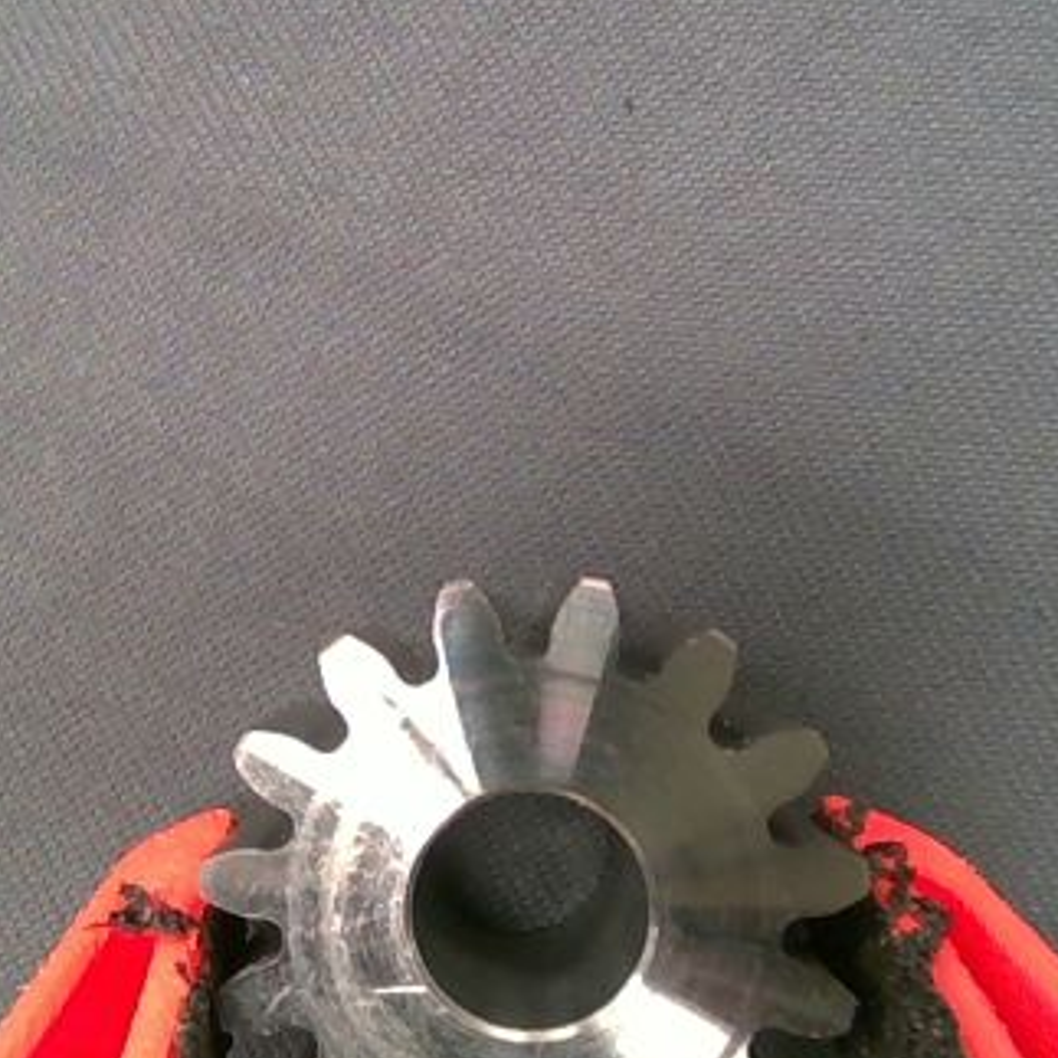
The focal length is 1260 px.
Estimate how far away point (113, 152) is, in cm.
10.4
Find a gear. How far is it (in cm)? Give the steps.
Pixel: (545, 1049)
Edge pixels: (306, 1027), (816, 780)
Apparent span = sqrt((816 - 306)^2 + (1027 - 780)^2) = 567 px
Real span: about 3.6 cm
Depth = focal length * real span / apparent span = 1260 * 3.6 / 567 = 8.0 cm
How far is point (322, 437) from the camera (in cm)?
10.2
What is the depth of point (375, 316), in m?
0.10
